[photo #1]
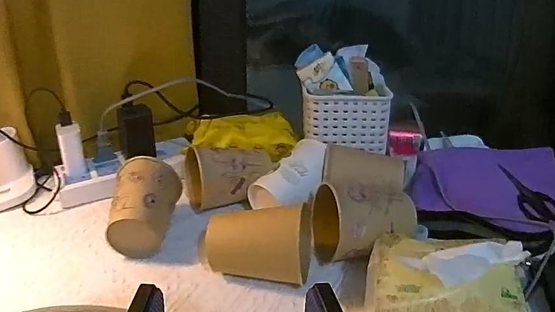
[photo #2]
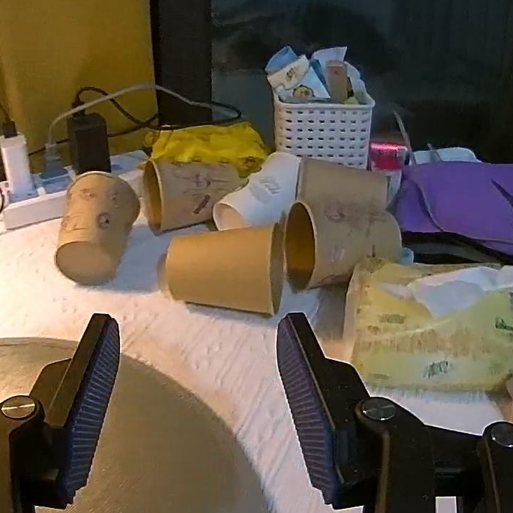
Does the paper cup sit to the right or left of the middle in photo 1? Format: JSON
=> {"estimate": "left"}
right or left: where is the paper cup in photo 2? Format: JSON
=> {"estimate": "left"}
